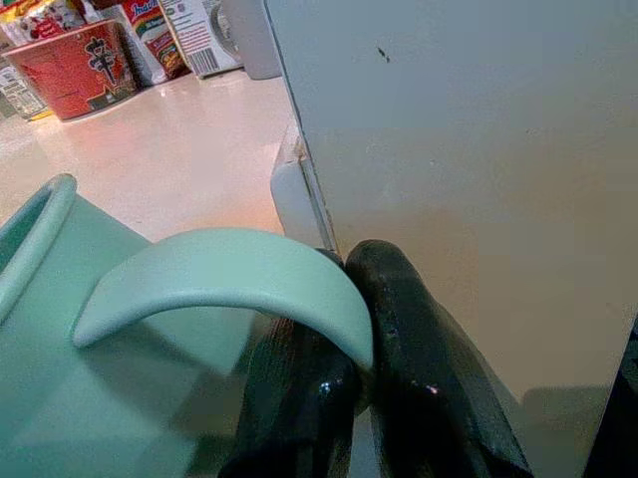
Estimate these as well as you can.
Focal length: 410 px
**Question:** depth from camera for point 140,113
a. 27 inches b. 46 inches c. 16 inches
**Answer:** c

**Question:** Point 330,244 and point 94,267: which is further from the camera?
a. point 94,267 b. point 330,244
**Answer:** b

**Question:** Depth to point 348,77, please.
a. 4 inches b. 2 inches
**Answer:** a

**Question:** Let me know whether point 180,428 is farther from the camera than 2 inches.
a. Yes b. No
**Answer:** a

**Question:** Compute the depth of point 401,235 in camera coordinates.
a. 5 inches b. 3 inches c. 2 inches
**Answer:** a

